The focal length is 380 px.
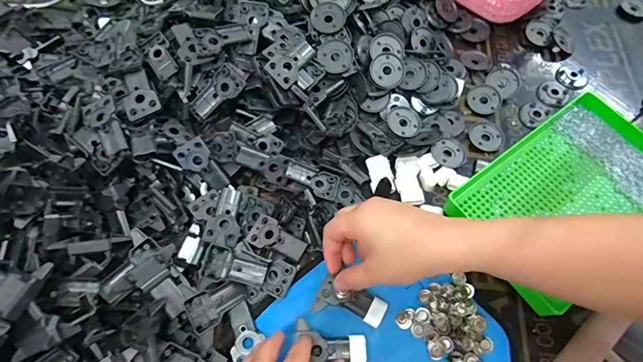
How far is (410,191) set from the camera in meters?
0.42

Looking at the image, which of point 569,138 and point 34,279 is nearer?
point 34,279

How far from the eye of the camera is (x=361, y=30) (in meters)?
0.47

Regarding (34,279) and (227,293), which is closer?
(34,279)

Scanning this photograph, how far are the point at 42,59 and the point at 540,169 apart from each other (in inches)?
24.57

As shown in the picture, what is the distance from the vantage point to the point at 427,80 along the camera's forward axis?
468 millimetres

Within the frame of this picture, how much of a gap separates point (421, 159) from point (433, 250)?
0.17 meters

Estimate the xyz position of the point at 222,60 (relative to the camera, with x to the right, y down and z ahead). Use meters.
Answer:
(-0.106, -0.130, 0.416)

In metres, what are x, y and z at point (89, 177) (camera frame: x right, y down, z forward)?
(-0.235, -0.004, 0.405)

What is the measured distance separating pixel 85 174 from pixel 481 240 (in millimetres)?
384

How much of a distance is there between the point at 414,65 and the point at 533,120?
0.17 metres

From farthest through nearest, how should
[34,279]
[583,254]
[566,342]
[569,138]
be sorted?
[569,138]
[566,342]
[34,279]
[583,254]

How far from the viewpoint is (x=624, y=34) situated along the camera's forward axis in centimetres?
53.1

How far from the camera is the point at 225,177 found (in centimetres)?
41.5

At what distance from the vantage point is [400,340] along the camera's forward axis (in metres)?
0.36

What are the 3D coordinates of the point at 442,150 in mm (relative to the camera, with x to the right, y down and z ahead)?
(145, -36, 441)

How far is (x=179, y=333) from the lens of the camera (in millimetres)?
358

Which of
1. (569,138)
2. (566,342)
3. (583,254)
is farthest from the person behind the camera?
(569,138)

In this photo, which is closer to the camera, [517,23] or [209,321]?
[209,321]

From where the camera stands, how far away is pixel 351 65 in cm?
45.1

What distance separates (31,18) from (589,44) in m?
0.79

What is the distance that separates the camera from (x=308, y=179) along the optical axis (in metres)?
0.42

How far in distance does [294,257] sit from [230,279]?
0.06m
